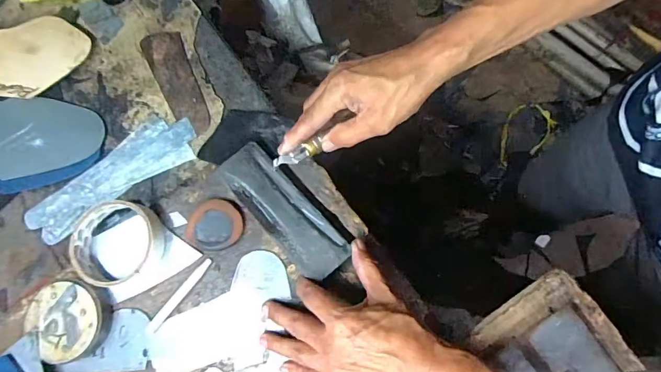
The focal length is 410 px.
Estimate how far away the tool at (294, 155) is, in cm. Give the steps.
Edge pixels: (272, 166), (321, 139)
True span across the view ≈ 5.4 cm
Span in pixels = √((321 - 272)² + (166 - 139)²) = 56 px
Depth = focal length · true span / span in pixels = 410 · 5.4 / 56 = 39.5 cm
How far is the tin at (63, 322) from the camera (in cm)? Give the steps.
Edge pixels: (24, 320), (111, 320)
True span across the view ≈ 8.4 cm
Span in pixels = 111 - 24 = 87 px
Depth = focal length · true span / span in pixels = 410 · 8.4 / 87 = 39.6 cm
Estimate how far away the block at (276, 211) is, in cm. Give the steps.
Edge pixels: (234, 153), (335, 270)
True span across the view ≈ 15.1 cm
Span in pixels = √((335 - 234)² + (270 - 153)²) = 155 px
Depth = focal length · true span / span in pixels = 410 · 15.1 / 155 = 39.9 cm
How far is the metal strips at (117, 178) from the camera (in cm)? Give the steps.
Edge pixels: (28, 229), (193, 127)
True span across the view ≈ 21.4 cm
Span in pixels = √((193 - 28)² + (229 - 127)²) = 194 px
Depth = focal length · true span / span in pixels = 410 · 21.4 / 194 = 45.2 cm
